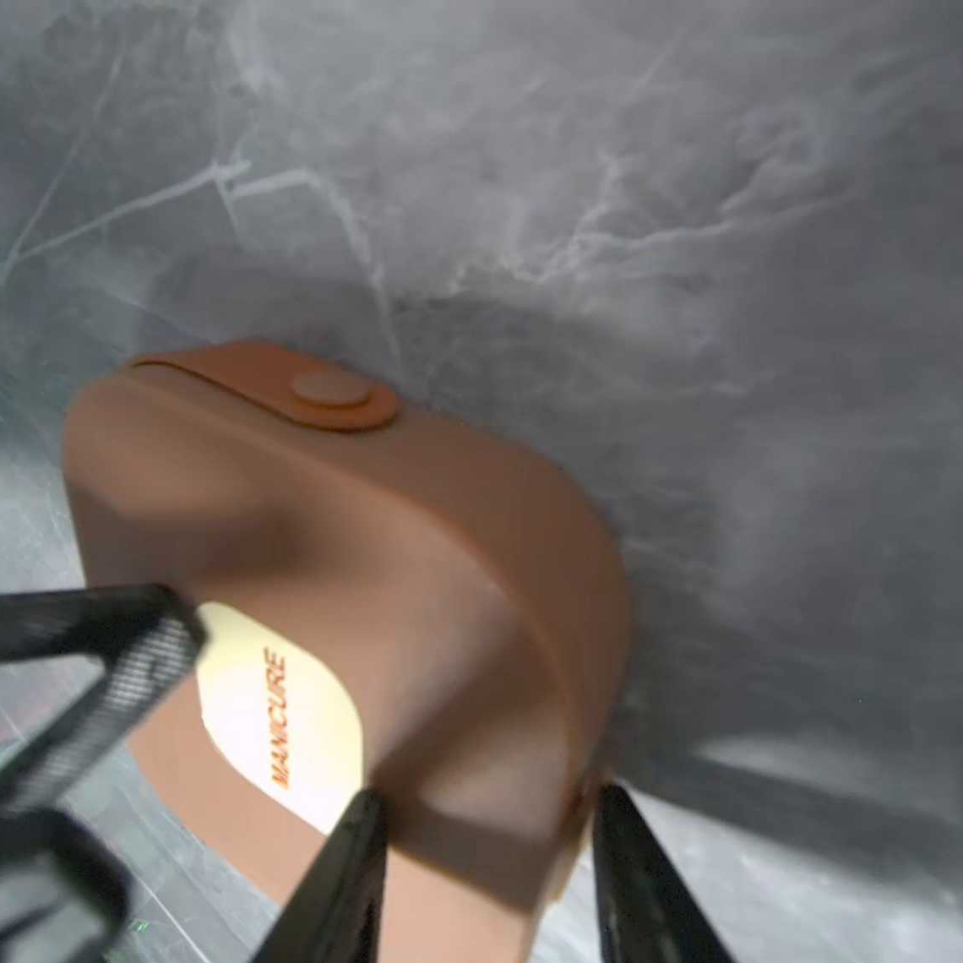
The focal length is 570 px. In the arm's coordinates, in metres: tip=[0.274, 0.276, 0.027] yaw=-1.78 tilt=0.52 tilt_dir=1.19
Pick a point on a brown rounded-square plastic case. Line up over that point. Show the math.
Brown rounded-square plastic case: at (401, 540)
Where the gripper would land: (467, 822)
Offset right in the image ≈ -0.006 m
Offset up in the image ≈ 0.051 m
Image right, in the arm's axes = (cos(yaw), sin(yaw)) = (cos(-1.78), sin(-1.78)) = (-0.208, -0.978)
Image up, in the arm's axes = (-sin(yaw), cos(yaw)) = (0.978, -0.208)
Move = offset right · image right + offset up · image up = -0.006 · (-0.208, -0.978) + 0.051 · (0.978, -0.208) = (0.051, -0.005) m
Target = tip + move = (0.274, 0.276) + (0.051, -0.005) = (0.325, 0.271) m
Length of the move = √(0.051² + (-0.005)²) = 0.051 m
Lined up before the move (within 0.02 m)? 0.051 ≥ 0.02, so no
